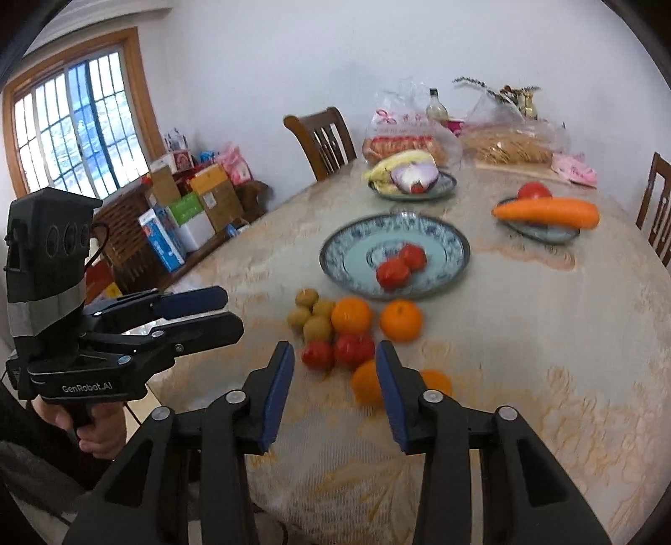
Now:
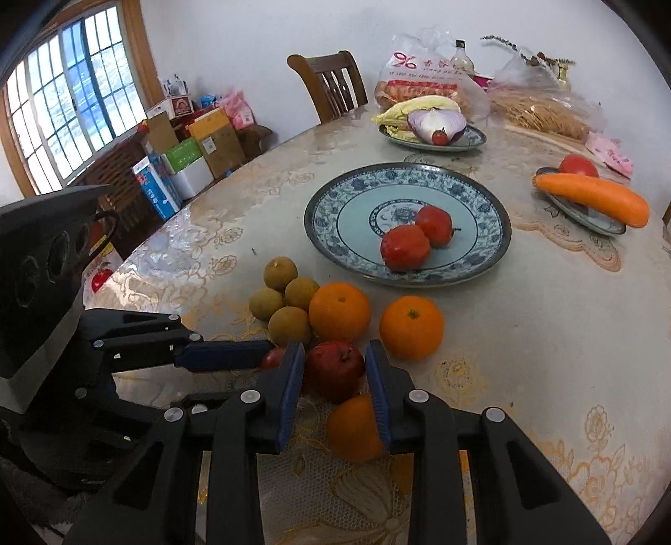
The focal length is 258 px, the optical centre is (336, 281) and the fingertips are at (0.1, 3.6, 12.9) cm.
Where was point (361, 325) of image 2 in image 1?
[367, 323]
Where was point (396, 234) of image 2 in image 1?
[385, 266]
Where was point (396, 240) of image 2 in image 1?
[386, 270]
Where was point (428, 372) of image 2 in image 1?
[414, 352]
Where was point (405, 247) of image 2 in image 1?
[393, 274]
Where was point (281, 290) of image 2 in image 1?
[310, 307]
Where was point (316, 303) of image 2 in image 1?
[336, 311]
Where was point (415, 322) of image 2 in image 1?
[401, 315]
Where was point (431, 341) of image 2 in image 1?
[413, 327]
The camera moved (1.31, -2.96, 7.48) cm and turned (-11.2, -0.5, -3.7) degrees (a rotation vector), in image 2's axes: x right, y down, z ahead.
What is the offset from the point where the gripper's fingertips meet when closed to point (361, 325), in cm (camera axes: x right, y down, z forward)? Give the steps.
Same point in image 1: (367, 323)
Lens distortion: small
Corrected for the turn = (367, 323) rotated by (11.2, 0.5, 3.7) degrees = (368, 274)
Shift in y = 274 − 325 = -51 px
Pixels from centre = 274 − 281 = -7 px
Depth = (focal length × move down − pixels from centre × move ahead) ÷ shift = (258 × (-2.96) − (-7) × 7.48) ÷ (-51) = (-763.68 − (-52.36)) ÷ (-51) = -711.32 ÷ (-51) = 13.9 cm
Right of the camera = (x − centre x) × depth ÷ focal length = (361 − 336) × 13.9 ÷ 258 = 1.3 cm
Down from the camera = (y − centre y) × depth ÷ focal length = (325 − 281) × 13.9 ÷ 258 = 2.4 cm
Offset = (right, down, depth) − fingertips = (1.3, 2.4, 13.9) − (0.1, 3.6, 12.9) = (1.2, -1.2, 1.0) cm
Would closing now pinch that exact spot? maybe
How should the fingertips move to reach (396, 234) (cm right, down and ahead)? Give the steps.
Same point in image 1: (385, 266)
Lens distortion: too large to triangulate
Depth ≈ 15.9 cm
Right of the camera = (x − centre x) × depth ÷ focal length = (396 − 336) × 15.9 ÷ 258 = 3.7 cm
Down from the camera = (y − centre y) × depth ÷ focal length = (234 − 281) × 15.9 ÷ 258 = -2.9 cm
Offset = (right, down, depth) − fingertips = (3.7, -2.9, 15.9) − (0.1, 3.6, 12.9) = (3.6, -6.5, 3.0) cm
Would closing now pinch that exact spot? no
